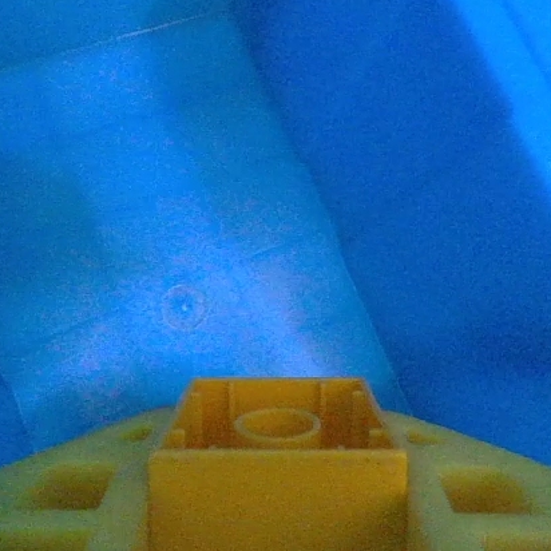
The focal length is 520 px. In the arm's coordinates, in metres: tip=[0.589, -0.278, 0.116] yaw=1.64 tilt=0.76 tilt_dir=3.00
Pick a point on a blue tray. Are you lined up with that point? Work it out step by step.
Blue tray: at (111, 195)
Where the gripper would land if it went straight down: (277, 439)
Gap right in the picture ≈ -0.046 m
Gap up in the picture ≈ 0.077 m
Picture right, in the arm's axes = (cos(yaw), sin(yaw)) = (cos(1.64), sin(1.64)) = (-0.069, 0.998)
Picture up, in the arm's axes = (-sin(yaw), cos(yaw)) = (-0.998, -0.069)
Move = gap right × picture right + gap up × picture up = -0.046 × (-0.069, 0.998) + 0.077 × (-0.998, -0.069) = (-0.074, -0.051) m
Goal = tip + move = (0.589, -0.278) + (-0.074, -0.051) = (0.515, -0.329) m
Distance to move = √((-0.074)² + (-0.051)²) = 0.090 m
Lined up (within 0.02 m)? 0.090 ≥ 0.02, so no
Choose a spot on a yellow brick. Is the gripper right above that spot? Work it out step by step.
Yellow brick: at (277, 470)
Where the gripper would land if it went straight down: (277, 439)
Gap right in the picture ≈ -0.006 m
Gap up in the picture ≈ -0.001 m
Picture right, in the arm's axes = (cos(yaw), sin(yaw)) = (cos(1.64), sin(1.64)) = (-0.069, 0.998)
Picture up, in the arm's axes = (-sin(yaw), cos(yaw)) = (-0.998, -0.069)
Move = gap right × picture right + gap up × picture up = -0.006 × (-0.069, 0.998) + (-0.001) × (-0.998, -0.069) = (0.001, -0.006) m
Goal = tip + move = (0.589, -0.278) + (0.001, -0.006) = (0.590, -0.284) m
Distance to move = √(0.001² + (-0.006)²) = 0.006 m
Lined up (within 0.02 m)? 0.006 < 0.02, so yes
